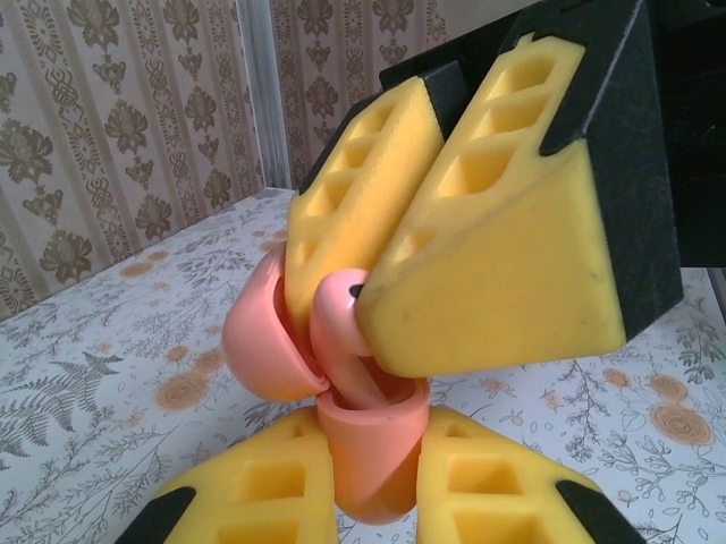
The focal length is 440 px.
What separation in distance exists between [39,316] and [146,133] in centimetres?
30.3

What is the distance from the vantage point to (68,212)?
1.868 ft

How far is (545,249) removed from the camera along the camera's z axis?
0.195 ft

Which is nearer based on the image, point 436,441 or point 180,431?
point 436,441

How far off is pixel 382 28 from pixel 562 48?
70.7cm

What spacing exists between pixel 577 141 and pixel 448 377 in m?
0.348

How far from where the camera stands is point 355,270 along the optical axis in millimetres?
74

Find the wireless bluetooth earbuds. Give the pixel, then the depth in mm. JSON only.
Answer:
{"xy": [338, 311], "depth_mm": 70}

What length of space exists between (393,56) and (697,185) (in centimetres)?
69.3

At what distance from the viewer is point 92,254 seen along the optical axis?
0.607 metres

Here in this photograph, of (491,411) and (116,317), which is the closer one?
(491,411)

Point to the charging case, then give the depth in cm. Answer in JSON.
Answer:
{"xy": [370, 453], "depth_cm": 7.4}

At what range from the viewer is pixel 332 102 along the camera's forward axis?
792 mm

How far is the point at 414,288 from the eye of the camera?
62 mm

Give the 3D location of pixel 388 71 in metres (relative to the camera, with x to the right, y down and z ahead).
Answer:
(0.006, -0.058, 0.127)

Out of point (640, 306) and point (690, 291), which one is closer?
point (640, 306)

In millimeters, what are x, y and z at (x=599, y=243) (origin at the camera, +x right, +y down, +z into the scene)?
(32, -4, 60)

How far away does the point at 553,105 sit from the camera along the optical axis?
0.065 meters

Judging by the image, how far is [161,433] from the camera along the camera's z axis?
34.3 cm
